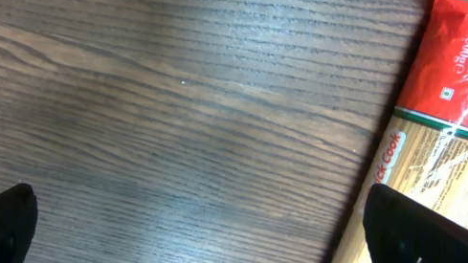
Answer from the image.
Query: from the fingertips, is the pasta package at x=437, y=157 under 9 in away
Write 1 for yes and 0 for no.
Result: 1
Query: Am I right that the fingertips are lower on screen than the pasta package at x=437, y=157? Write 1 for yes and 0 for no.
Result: 1
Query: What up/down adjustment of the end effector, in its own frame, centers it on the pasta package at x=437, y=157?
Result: down 1.3 in
